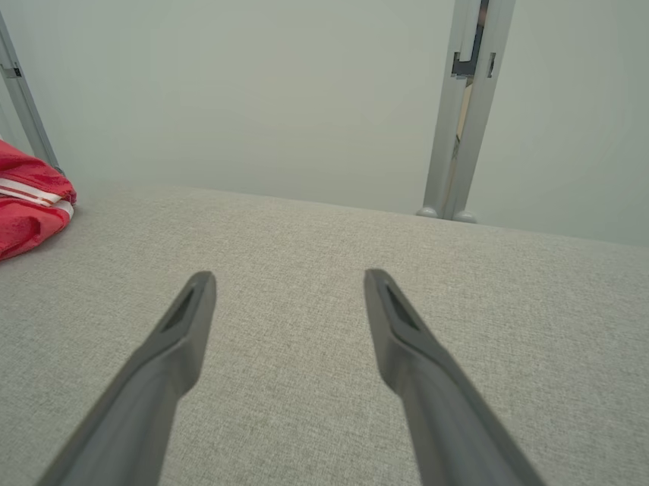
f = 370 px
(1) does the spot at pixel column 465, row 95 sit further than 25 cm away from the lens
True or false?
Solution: true
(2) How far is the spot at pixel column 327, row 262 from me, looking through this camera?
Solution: 34.4 cm
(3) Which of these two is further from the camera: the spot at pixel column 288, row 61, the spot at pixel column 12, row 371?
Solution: the spot at pixel column 288, row 61
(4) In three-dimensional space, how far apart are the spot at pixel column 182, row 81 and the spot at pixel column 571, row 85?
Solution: 66.9 cm
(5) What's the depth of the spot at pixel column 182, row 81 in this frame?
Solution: 73.5 cm
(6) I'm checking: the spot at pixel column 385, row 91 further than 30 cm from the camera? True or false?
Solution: true
